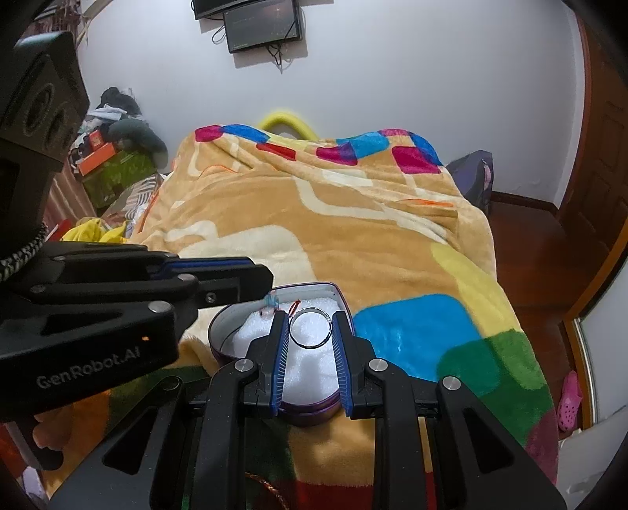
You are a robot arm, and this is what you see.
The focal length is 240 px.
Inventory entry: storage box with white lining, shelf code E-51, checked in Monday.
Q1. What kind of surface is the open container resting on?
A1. A colorful blanket.

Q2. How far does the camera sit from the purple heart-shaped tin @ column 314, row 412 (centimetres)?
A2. The depth is 11.3 cm.

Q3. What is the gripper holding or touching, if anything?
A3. A thin metal ring.

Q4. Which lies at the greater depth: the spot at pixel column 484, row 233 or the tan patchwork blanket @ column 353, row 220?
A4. The spot at pixel column 484, row 233, I'd say.

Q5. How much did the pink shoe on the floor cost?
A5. The photo can't show what the pink shoe cost.

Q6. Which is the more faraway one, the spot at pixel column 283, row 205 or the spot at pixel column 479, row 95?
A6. The spot at pixel column 479, row 95 is deeper.

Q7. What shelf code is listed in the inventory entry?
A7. The shelf code listed is E-51.

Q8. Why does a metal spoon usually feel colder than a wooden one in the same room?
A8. Metal conducts heat away from your hand faster than wood does.

